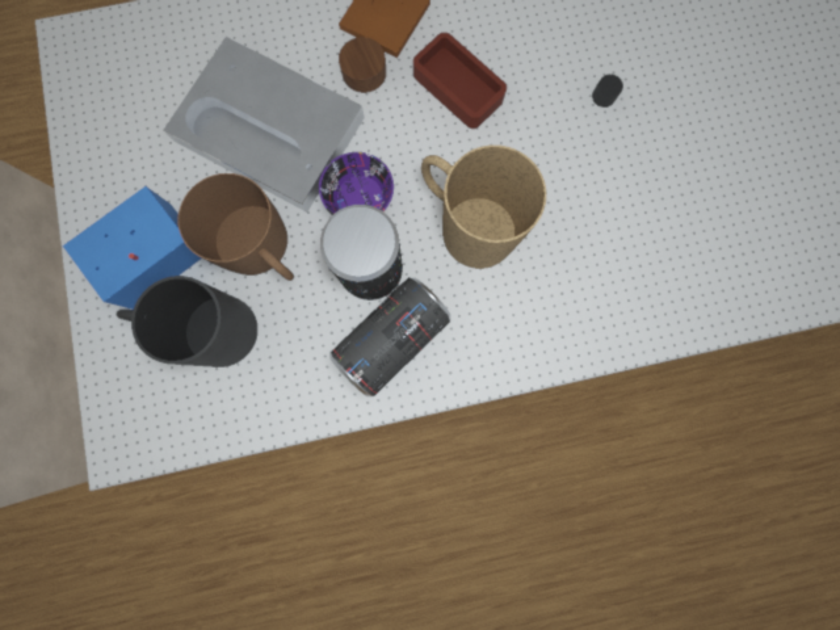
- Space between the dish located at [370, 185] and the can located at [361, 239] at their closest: 0.3 in
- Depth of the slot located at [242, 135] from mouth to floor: 0.8 in
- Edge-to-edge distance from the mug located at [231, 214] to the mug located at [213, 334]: 0.9 in
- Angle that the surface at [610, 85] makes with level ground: 0°
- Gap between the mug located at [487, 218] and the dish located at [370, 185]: 1.3 in
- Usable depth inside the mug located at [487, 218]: 4.5 in
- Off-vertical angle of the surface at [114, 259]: 90°
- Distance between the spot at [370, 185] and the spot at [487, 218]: 5.6 in
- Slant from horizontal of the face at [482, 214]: 0°
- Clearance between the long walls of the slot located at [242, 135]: 2.0 in
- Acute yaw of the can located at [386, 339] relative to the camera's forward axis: 44°
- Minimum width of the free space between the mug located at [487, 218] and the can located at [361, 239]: 1.9 in
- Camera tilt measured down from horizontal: 82°
